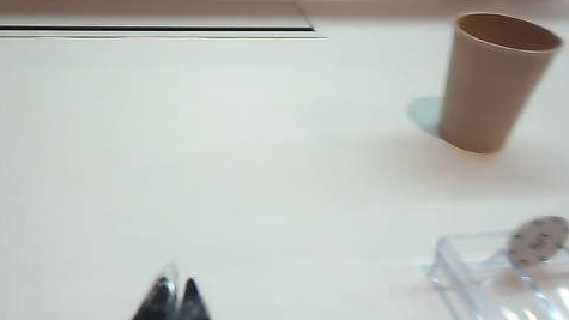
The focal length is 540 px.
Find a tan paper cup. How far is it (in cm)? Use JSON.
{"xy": [502, 54], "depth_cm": 37.6}
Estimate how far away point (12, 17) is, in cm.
60.3
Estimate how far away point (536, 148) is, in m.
0.434
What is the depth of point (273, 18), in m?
0.649
